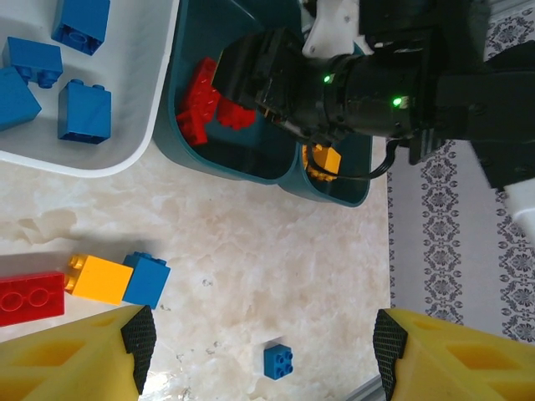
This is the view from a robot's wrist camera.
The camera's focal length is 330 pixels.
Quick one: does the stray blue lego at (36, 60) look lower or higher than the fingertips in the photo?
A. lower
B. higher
B
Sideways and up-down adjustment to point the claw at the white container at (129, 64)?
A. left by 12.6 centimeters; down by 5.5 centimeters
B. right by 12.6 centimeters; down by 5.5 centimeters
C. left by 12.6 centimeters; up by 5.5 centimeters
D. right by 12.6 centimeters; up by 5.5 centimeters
C
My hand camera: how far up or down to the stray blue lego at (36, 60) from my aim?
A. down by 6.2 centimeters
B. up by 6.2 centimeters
B
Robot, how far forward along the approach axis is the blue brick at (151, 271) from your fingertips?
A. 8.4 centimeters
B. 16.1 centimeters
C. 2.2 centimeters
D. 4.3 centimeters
B
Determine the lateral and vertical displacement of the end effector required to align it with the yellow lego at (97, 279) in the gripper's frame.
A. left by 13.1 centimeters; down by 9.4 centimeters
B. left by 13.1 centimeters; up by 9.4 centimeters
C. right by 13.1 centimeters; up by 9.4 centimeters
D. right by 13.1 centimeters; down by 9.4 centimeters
A
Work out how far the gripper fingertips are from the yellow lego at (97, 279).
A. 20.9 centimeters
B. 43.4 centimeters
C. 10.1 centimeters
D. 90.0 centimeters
A
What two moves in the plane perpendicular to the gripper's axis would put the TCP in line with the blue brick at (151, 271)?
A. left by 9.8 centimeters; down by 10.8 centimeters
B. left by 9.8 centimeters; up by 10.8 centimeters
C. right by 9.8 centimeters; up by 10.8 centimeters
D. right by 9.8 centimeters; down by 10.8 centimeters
A
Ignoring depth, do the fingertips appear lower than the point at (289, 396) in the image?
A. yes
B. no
B
